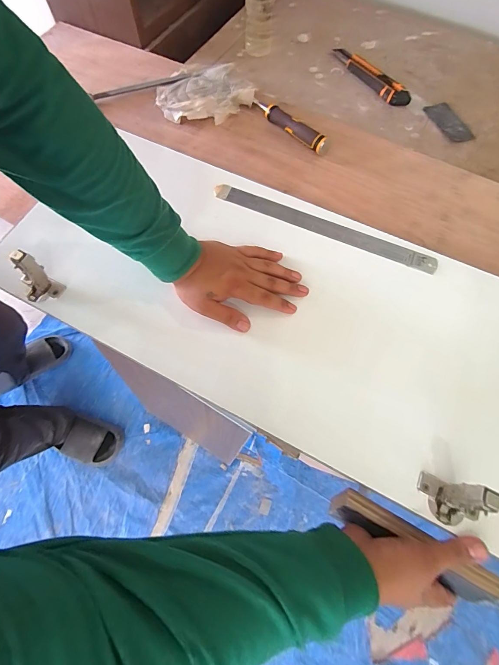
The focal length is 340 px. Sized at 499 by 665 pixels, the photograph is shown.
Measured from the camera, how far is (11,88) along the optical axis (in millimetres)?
221

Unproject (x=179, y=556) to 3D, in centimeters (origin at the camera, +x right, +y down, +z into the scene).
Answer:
(-5.3, 16.2, 29.6)

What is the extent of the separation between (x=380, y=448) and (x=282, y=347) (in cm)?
15.4

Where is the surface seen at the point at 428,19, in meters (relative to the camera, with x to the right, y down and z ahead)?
(0.428, -0.746, 0.699)

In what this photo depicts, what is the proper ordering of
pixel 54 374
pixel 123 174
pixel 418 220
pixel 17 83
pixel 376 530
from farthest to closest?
pixel 54 374
pixel 418 220
pixel 376 530
pixel 123 174
pixel 17 83

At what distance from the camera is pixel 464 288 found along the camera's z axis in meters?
0.471

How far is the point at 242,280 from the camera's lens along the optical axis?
422 mm

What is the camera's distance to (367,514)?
0.423 metres

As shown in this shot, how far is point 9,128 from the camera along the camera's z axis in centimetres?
24.5

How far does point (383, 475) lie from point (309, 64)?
760mm

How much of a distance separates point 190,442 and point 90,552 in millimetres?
907

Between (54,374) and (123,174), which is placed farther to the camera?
(54,374)

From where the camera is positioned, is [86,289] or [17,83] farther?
[86,289]

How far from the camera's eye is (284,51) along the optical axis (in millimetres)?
658

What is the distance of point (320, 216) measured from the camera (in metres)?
0.494

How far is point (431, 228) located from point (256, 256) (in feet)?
0.932

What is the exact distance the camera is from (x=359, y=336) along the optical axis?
452mm

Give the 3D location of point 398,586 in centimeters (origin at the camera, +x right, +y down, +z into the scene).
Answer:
(13.9, 22.8, 37.6)

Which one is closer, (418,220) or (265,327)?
(265,327)

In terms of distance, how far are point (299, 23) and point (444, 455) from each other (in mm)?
897

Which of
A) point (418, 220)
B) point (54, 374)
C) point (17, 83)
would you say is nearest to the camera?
point (17, 83)

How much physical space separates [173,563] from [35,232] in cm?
44.6

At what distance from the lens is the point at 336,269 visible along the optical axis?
0.473 m
